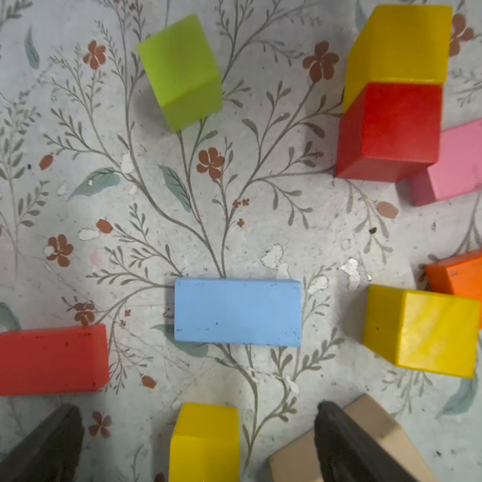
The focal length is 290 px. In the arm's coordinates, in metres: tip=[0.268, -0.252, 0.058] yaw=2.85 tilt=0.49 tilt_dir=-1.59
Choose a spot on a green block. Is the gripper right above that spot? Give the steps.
Green block: at (177, 55)
Spot straight below the gripper: (221, 358)
Error right in the picture ≈ -0.018 m
Error up in the picture ≈ 0.132 m
Picture right, in the arm's axes = (cos(yaw), sin(yaw)) = (cos(2.85), sin(2.85)) = (-0.958, 0.287)
Picture up, in the arm's axes = (-sin(yaw), cos(yaw)) = (-0.287, -0.958)
Move = error right * picture right + error up * picture up = -0.018 * (-0.958, 0.287) + 0.132 * (-0.287, -0.958) = (-0.021, -0.132) m
Target = tip + move = (0.268, -0.252) + (-0.021, -0.132) = (0.247, -0.384) m
Length of the move = sqrt((-0.021)^2 + (-0.132)^2) = 0.134 m
Lined up (within 0.02 m)? 0.134 >= 0.02, so no
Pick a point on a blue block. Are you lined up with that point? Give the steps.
Blue block: at (225, 310)
Spot straight below the gripper: (221, 358)
Error right in the picture ≈ 0.002 m
Error up in the picture ≈ 0.025 m
Picture right, in the arm's axes = (cos(yaw), sin(yaw)) = (cos(2.85), sin(2.85)) = (-0.958, 0.287)
Picture up, in the arm's axes = (-sin(yaw), cos(yaw)) = (-0.287, -0.958)
Move = error right * picture right + error up * picture up = 0.002 * (-0.958, 0.287) + 0.025 * (-0.287, -0.958) = (-0.009, -0.023) m
Target = tip + move = (0.268, -0.252) + (-0.009, -0.023) = (0.259, -0.275) m
Length of the move = sqrt((-0.009)^2 + (-0.023)^2) = 0.025 m
Lined up (within 0.02 m)? 0.025 >= 0.02, so no
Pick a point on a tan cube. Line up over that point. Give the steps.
Tan cube: at (293, 463)
Spot straight below the gripper: (221, 358)
Error right in the picture ≈ 0.034 m
Error up in the picture ≈ -0.041 m
Picture right, in the arm's axes = (cos(yaw), sin(yaw)) = (cos(2.85), sin(2.85)) = (-0.958, 0.287)
Picture up, in the arm's axes = (-sin(yaw), cos(yaw)) = (-0.287, -0.958)
Move = error right * picture right + error up * picture up = 0.034 * (-0.958, 0.287) + (-0.041) * (-0.287, -0.958) = (-0.021, 0.049) m
Target = tip + move = (0.268, -0.252) + (-0.021, 0.049) = (0.247, -0.203) m
Length of the move = sqrt((-0.021)^2 + 0.049^2) = 0.053 m
Lined up to begin with (within 0.02 m)? 0.053 >= 0.02, so no
